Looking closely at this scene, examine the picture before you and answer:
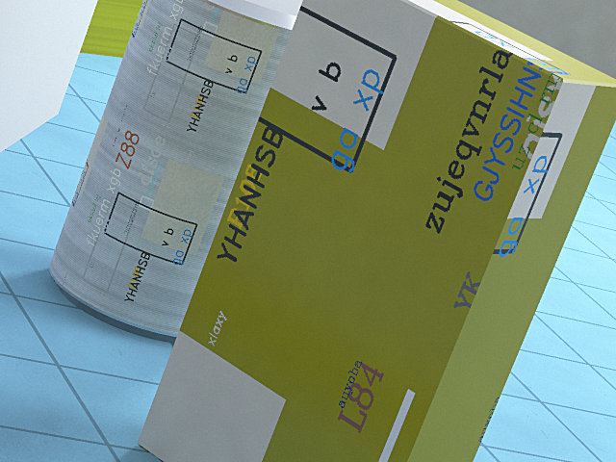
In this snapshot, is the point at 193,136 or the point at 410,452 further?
the point at 193,136

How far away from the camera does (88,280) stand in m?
0.79

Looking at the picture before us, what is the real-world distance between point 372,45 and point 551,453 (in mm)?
238

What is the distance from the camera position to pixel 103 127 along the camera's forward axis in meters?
0.79

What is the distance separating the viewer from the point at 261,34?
75.8cm

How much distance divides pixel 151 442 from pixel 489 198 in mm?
139

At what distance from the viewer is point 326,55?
25.81 inches

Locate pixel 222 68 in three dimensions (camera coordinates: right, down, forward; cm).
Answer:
(-2.8, -5.3, 76.1)

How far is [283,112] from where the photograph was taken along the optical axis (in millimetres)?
665

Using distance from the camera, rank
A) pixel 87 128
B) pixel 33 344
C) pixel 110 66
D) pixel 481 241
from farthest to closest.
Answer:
pixel 110 66
pixel 87 128
pixel 33 344
pixel 481 241

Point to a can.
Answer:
(167, 158)

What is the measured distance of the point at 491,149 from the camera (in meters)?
0.62

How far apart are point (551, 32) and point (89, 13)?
3337mm

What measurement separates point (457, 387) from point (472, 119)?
0.248 ft

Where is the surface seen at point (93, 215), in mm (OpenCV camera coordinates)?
(-73, -5, 786)

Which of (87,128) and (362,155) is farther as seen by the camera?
(87,128)

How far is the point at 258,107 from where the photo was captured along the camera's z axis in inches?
30.23

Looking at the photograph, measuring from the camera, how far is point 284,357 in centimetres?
66.5
